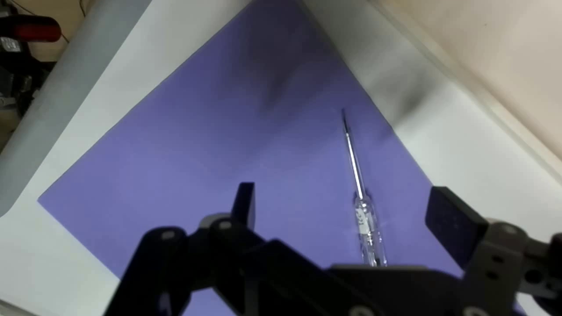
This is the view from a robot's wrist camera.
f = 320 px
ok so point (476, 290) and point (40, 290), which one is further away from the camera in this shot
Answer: Point (40, 290).
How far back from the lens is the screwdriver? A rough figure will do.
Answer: 24 centimeters.
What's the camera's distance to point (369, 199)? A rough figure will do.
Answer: 24 centimeters.
